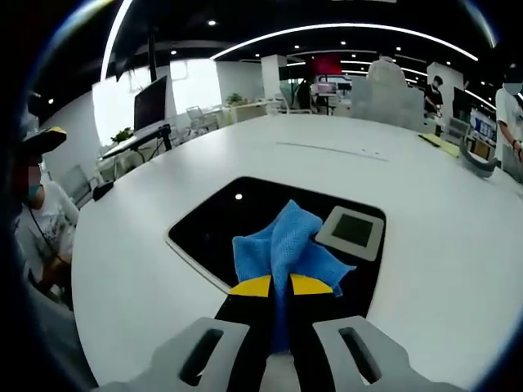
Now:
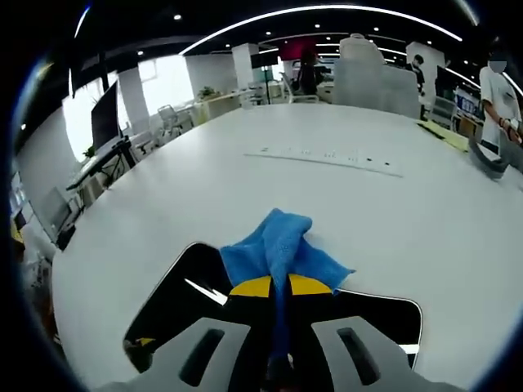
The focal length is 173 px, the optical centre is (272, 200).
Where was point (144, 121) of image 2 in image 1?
[172, 118]
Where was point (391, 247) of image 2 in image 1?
[366, 186]
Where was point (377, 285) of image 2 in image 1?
[354, 199]
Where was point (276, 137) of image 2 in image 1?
[299, 135]
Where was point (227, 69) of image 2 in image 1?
[255, 78]
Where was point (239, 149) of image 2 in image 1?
[270, 139]
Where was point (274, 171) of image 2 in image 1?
[296, 151]
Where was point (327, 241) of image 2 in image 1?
[325, 180]
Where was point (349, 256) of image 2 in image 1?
[338, 186]
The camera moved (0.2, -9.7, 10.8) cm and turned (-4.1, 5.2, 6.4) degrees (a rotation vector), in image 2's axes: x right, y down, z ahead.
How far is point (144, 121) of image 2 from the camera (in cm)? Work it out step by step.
Match in image 1: (172, 118)
Lens distortion: too large to triangulate
Estimated depth ~ 313.4 cm
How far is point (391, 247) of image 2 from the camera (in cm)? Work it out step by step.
Match in image 1: (366, 186)
Lens distortion: too large to triangulate
Estimated depth ~ 13.5 cm
